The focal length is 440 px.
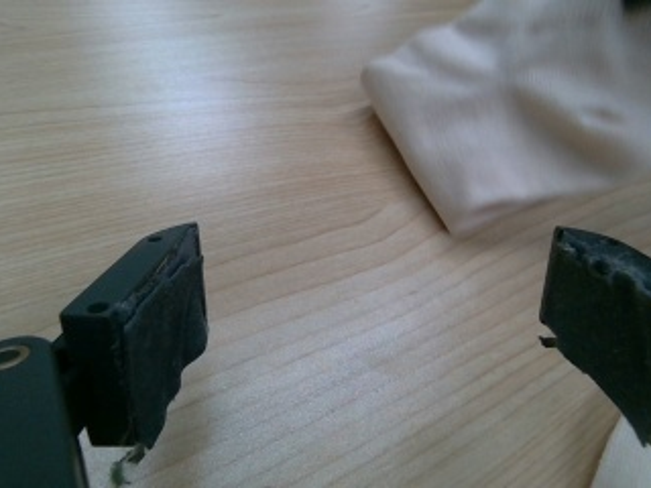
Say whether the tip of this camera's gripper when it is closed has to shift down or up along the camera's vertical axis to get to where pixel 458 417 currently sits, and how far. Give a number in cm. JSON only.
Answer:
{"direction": "down", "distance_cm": 4.0}

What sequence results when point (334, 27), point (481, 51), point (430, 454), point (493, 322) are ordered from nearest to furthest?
point (430, 454), point (493, 322), point (481, 51), point (334, 27)

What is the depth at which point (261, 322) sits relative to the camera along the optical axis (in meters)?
0.127

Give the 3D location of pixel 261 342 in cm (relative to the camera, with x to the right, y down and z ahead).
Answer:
(-1.8, 2.7, 12.3)

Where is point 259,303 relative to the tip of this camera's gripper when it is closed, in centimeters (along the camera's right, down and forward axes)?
(-3.0, 1.0, 1.7)

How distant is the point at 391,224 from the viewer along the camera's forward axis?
0.527ft

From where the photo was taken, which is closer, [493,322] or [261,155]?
[493,322]

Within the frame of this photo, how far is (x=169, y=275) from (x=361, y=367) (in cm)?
6.6

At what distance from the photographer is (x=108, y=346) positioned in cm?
6.0

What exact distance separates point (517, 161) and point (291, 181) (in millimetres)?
81

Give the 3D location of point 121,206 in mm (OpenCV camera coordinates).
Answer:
(-67, -12, 144)

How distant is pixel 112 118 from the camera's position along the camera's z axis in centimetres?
17.0

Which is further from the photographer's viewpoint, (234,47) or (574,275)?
(234,47)

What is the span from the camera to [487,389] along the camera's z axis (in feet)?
0.413

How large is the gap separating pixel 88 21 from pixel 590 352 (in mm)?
243

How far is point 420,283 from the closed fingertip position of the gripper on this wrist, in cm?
3.9

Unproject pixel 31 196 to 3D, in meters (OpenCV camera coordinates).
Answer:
(-0.093, -0.015, 0.140)

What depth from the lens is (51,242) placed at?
131 mm

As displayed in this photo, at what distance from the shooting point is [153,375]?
0.071 meters

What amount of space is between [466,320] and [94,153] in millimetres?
140

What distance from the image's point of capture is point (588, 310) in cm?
8.2

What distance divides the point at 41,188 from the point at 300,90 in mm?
114

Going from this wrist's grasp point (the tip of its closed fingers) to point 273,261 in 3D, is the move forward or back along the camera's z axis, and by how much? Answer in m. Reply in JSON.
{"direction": "forward", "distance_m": 0.028}

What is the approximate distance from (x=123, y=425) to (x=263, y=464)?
0.163 ft

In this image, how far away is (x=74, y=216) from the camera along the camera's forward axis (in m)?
0.139

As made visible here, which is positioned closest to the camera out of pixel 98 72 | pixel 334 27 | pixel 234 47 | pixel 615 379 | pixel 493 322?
pixel 615 379

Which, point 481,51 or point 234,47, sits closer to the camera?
point 481,51
